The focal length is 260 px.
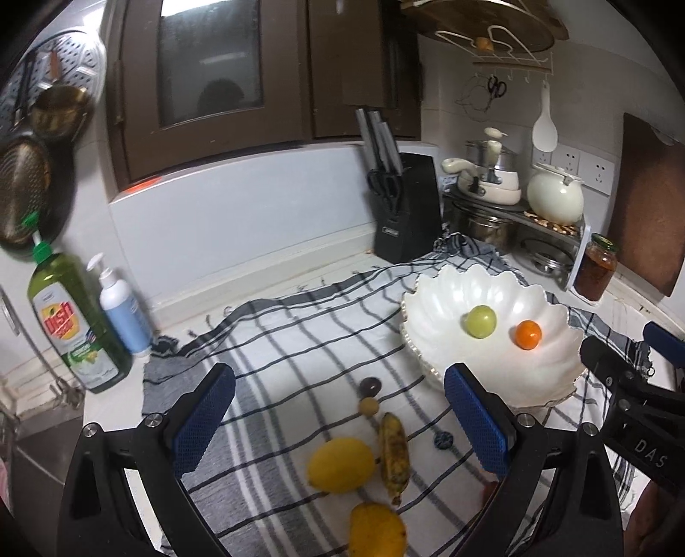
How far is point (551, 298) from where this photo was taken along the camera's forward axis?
15.78 inches

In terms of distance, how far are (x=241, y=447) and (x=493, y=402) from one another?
0.272 m

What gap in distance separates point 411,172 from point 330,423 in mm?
438

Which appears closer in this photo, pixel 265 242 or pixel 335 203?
pixel 265 242

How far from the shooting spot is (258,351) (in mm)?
368

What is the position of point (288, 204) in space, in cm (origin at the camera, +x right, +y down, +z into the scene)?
(-9.6, -16.3, 47.3)

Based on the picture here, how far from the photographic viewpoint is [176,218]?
360 mm

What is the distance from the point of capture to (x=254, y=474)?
0.216 m

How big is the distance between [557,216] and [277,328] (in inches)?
25.27

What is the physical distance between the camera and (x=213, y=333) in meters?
0.389

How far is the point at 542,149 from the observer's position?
0.419 metres

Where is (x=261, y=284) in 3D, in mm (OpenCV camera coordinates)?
(-152, -12, 498)

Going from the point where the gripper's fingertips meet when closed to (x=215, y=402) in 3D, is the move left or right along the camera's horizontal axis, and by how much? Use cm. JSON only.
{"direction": "left", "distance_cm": 4.7}

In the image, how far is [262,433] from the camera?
26.0cm

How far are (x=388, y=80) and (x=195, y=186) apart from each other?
54.8 centimetres

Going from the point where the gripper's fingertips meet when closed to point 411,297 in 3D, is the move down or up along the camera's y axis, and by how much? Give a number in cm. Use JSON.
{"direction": "up", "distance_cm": 2.5}

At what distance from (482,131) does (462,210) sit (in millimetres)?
265

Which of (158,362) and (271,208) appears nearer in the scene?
(158,362)

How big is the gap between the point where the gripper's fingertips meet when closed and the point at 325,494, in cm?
17.9

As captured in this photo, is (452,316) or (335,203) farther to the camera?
(335,203)

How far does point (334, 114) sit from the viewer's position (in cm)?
49.0

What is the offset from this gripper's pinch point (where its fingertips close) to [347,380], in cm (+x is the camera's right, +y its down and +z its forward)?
(1.1, 8.0, 19.2)

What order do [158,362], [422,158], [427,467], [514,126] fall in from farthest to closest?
[514,126], [422,158], [158,362], [427,467]

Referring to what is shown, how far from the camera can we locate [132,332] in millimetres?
321

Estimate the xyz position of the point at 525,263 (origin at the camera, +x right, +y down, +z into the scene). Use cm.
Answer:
(48.5, -7.0, 55.9)

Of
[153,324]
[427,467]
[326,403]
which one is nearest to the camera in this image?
[427,467]

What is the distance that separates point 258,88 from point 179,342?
0.466 metres
